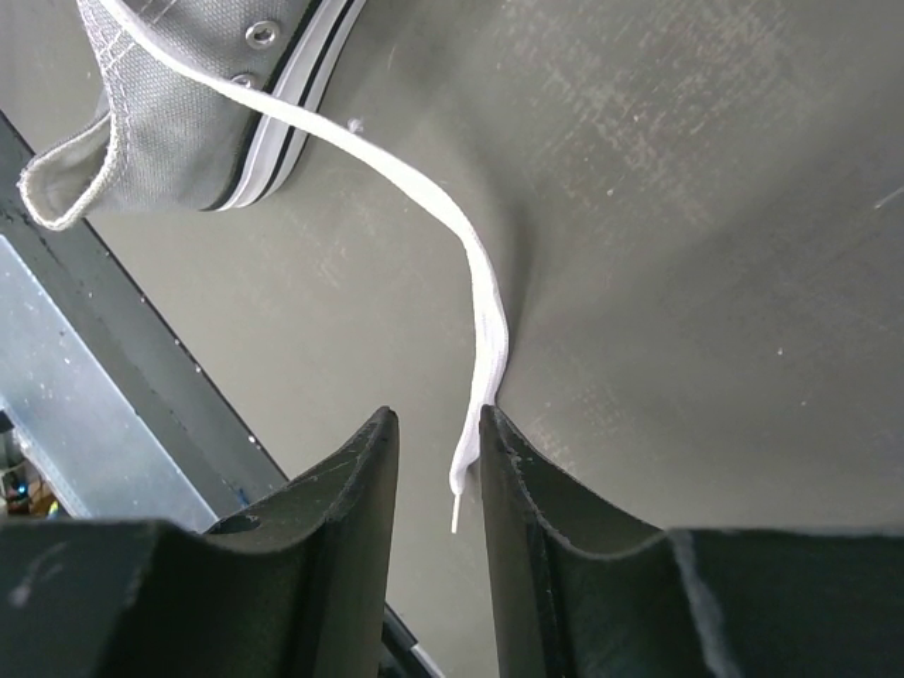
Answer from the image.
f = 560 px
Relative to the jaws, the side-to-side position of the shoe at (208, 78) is 55 mm left.
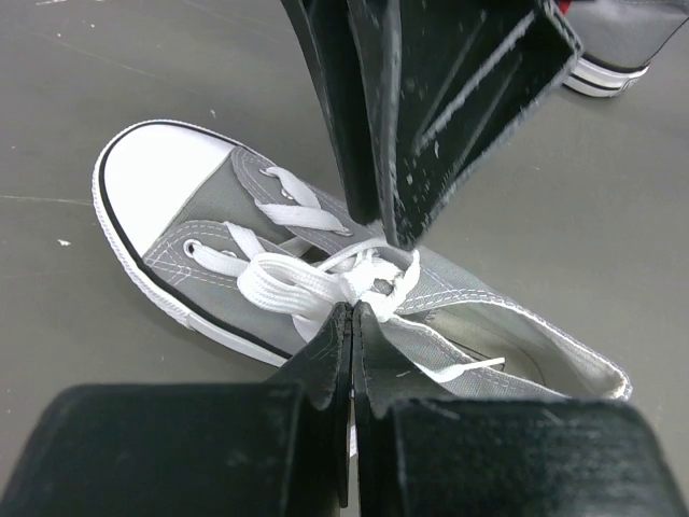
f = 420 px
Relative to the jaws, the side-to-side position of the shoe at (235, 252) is 52 mm left.
